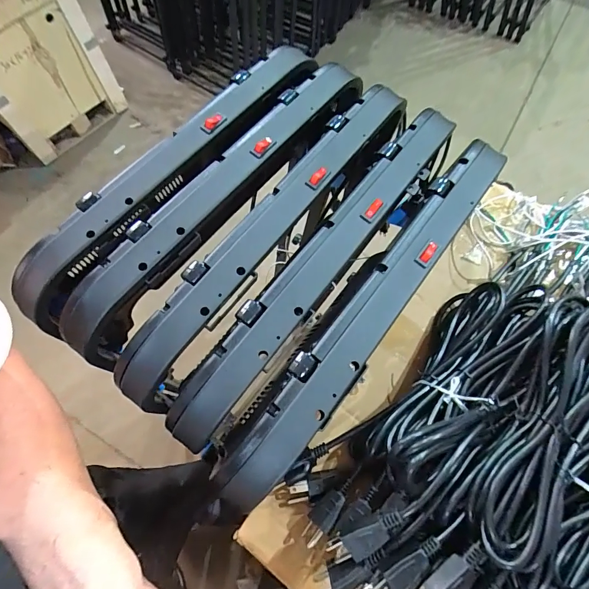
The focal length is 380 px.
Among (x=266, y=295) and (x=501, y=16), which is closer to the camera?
(x=266, y=295)

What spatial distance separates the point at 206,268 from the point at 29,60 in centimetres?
187.0

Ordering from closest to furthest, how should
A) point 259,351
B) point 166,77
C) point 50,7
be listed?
point 259,351 → point 50,7 → point 166,77

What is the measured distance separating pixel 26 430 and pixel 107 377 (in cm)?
98.9

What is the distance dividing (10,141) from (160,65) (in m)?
0.880

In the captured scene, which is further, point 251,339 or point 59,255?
point 59,255

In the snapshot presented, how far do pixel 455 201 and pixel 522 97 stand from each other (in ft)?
5.943

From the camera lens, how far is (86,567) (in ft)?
0.951

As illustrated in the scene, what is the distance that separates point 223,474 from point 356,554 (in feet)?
0.398

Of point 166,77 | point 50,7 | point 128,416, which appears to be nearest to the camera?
point 128,416

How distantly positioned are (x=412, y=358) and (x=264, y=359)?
20.1 cm

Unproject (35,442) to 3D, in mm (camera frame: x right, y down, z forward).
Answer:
(-216, 124, 316)

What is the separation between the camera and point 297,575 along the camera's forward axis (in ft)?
1.167

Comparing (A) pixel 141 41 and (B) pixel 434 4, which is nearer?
(B) pixel 434 4

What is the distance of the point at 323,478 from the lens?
36.9 cm

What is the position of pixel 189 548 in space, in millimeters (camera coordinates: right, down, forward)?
(-168, 409, 610)

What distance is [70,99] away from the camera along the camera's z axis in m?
1.773

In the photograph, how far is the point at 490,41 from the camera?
1867mm

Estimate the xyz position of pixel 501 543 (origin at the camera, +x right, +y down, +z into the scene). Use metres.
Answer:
(0.156, 0.188, 0.285)

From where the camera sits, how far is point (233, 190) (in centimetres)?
39.6

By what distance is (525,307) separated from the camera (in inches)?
15.89

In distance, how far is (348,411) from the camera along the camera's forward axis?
41.3 cm

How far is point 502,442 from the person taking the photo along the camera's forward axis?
321mm
